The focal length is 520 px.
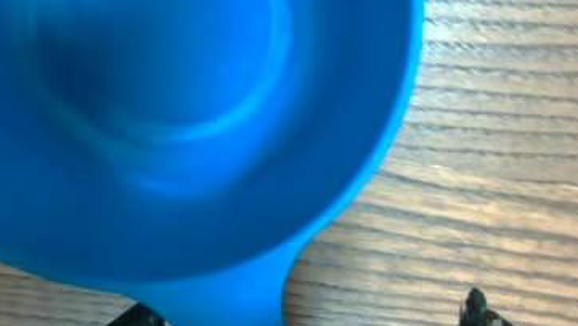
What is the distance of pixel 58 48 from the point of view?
0.118 metres

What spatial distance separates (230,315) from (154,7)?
0.072 meters

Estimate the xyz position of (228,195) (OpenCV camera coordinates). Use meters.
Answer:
(-0.013, 0.007, 0.117)

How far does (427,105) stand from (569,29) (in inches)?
1.73

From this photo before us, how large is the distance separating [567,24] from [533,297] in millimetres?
79

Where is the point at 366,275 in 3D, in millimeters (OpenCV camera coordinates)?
(21, 31, 143)

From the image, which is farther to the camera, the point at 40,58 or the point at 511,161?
the point at 511,161

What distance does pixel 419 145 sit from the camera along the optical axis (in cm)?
13.7

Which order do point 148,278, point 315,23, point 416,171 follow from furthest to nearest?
point 416,171 > point 315,23 > point 148,278

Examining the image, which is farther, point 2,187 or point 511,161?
point 511,161

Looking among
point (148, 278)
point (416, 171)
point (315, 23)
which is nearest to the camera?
point (148, 278)

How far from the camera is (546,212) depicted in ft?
0.475

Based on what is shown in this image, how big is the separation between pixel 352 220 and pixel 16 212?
0.269 ft

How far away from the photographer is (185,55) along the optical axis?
123mm

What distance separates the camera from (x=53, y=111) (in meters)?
0.115

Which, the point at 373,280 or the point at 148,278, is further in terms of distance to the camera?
the point at 373,280

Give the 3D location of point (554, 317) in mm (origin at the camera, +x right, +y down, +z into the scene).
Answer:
(80, 46, 152)

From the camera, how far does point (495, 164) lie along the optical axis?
5.52 inches

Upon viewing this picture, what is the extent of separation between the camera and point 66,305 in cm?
13.6

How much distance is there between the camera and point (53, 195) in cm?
9.5

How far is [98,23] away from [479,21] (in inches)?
3.66

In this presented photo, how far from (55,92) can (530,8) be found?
0.388 ft

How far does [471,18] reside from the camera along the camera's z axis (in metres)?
0.131
